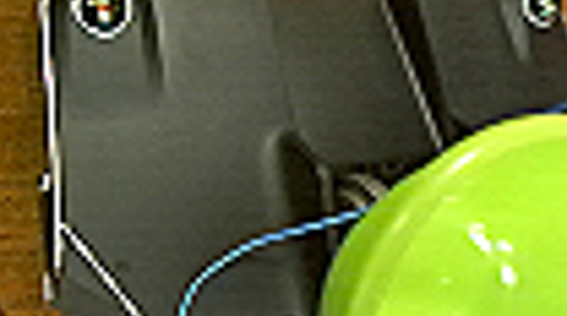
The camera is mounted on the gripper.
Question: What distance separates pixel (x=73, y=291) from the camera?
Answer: I'd say 43.4 cm.

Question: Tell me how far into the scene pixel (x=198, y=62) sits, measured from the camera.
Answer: Pixel (x=198, y=62) sits about 46.9 cm away.

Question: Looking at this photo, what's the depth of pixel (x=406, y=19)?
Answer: Close to 61.8 cm.

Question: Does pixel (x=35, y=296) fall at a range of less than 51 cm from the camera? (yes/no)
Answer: no

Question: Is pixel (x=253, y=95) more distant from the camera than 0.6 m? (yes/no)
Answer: no

